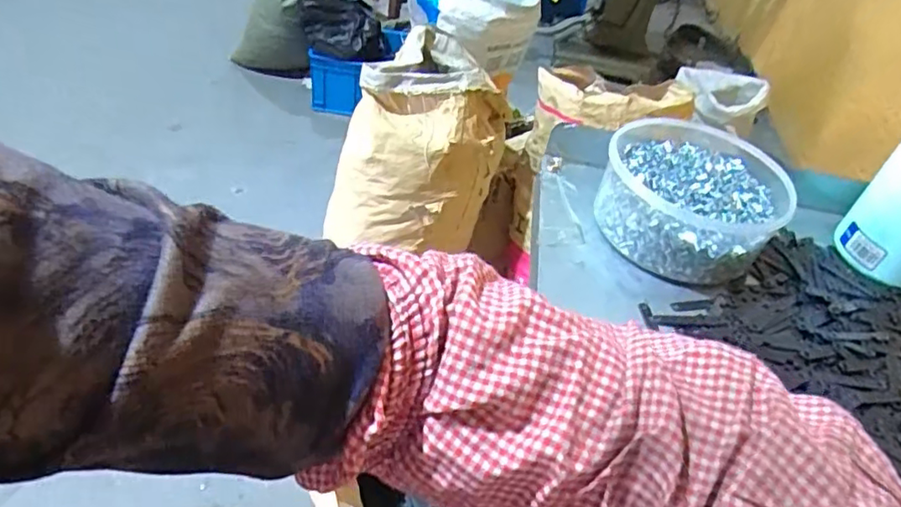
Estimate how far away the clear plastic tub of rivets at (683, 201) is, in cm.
53.0
